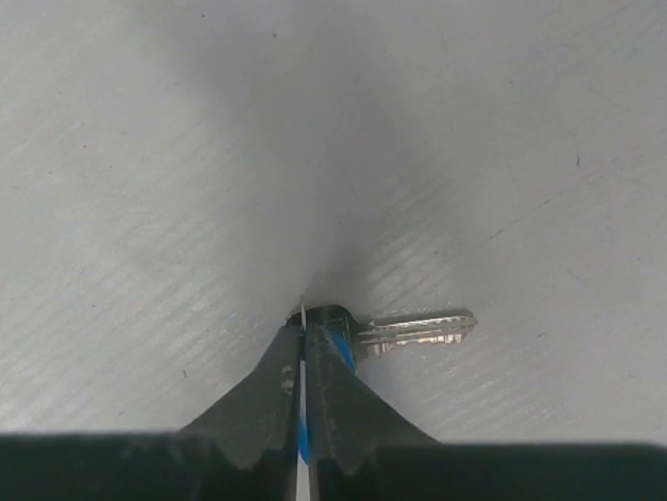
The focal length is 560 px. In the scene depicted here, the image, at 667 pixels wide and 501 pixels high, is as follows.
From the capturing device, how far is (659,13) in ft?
0.458

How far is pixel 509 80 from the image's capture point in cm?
14.1

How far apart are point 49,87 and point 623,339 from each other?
0.554ft

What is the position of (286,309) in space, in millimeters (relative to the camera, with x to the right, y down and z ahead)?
(-13, 16, 153)

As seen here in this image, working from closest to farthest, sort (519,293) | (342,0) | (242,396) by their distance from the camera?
(242,396), (342,0), (519,293)

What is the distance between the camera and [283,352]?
0.121 meters

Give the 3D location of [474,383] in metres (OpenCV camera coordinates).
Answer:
(0.041, 0.039, 0.161)

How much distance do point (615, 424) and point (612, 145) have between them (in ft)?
0.272

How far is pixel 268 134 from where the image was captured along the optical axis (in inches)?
5.56

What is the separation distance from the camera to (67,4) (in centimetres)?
13.1

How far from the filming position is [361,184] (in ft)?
0.478

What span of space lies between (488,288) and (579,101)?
0.053m

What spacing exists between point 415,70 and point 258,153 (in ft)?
0.145

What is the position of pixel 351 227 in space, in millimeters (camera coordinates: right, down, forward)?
(5, -6, 148)

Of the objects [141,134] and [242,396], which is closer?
[242,396]

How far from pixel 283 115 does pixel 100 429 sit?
10.5 cm

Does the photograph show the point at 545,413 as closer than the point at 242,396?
No

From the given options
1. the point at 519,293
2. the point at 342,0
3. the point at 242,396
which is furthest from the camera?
the point at 519,293

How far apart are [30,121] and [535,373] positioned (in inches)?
6.02

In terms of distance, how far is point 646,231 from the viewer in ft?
0.501

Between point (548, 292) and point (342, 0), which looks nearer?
point (342, 0)

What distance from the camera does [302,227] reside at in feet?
0.484

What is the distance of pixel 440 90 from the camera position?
141 mm
